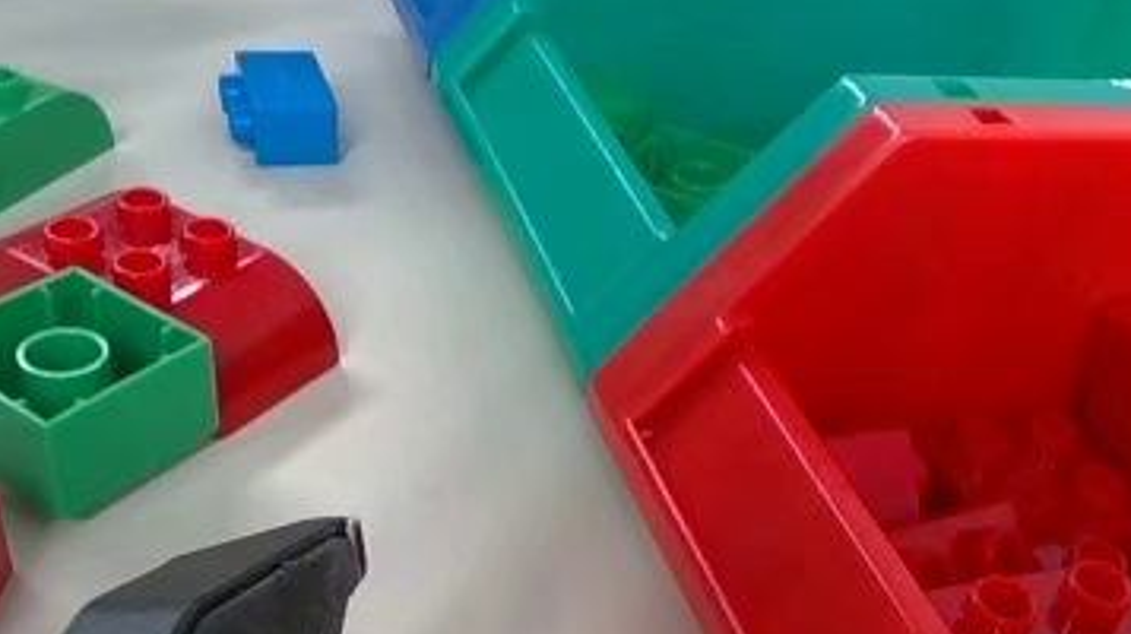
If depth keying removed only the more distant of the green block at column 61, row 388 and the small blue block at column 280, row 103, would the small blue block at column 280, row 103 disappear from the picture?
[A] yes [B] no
[A]
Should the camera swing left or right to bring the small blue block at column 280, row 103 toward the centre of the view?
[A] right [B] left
[B]
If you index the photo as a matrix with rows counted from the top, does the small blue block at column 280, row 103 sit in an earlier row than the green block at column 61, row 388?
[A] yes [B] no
[A]
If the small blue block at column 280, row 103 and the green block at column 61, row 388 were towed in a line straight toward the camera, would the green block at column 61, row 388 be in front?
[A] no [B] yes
[B]
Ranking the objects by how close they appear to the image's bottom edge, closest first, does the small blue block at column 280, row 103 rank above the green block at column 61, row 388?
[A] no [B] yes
[A]
